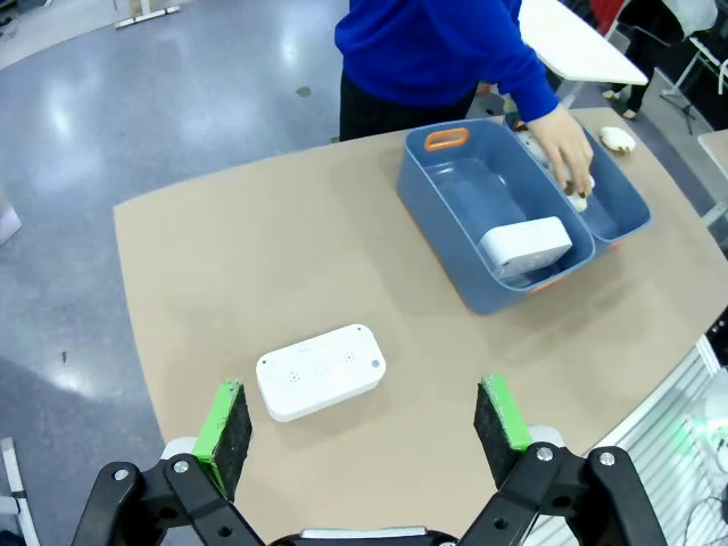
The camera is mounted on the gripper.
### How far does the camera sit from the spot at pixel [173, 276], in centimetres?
50.4 cm

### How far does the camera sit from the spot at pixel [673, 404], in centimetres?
69.6 cm

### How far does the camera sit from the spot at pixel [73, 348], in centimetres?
119.3 cm

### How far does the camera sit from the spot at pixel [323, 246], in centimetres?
56.2 cm

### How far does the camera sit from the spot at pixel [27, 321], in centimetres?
119.1 cm

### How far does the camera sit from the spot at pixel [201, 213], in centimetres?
55.6 cm

